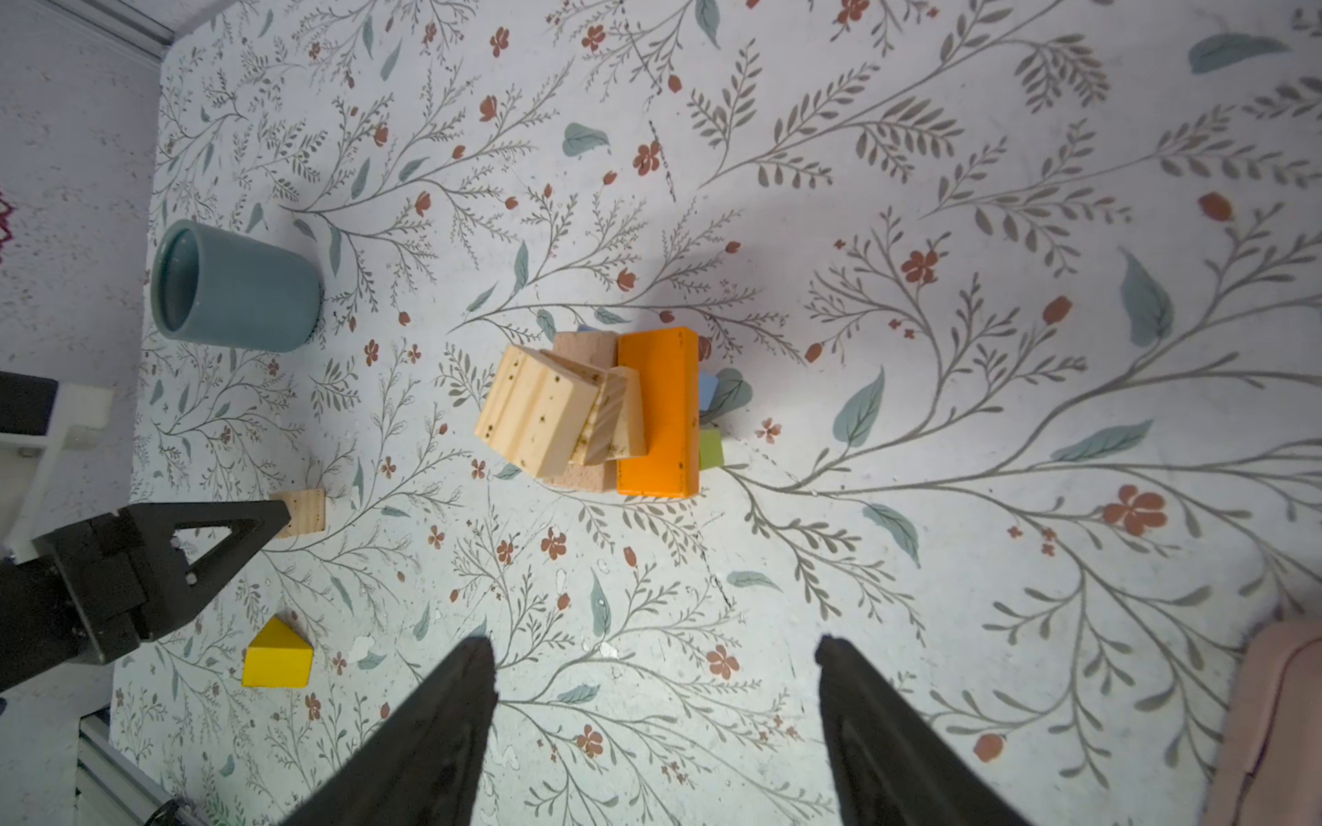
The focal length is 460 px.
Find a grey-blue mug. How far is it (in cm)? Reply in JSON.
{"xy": [236, 290], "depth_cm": 30.7}
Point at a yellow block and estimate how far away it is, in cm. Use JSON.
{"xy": [277, 663], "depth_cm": 33.7}
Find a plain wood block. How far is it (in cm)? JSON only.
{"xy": [305, 503], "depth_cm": 33.6}
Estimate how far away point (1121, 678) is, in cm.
15.6
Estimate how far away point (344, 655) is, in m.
0.330
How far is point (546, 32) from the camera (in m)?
0.277
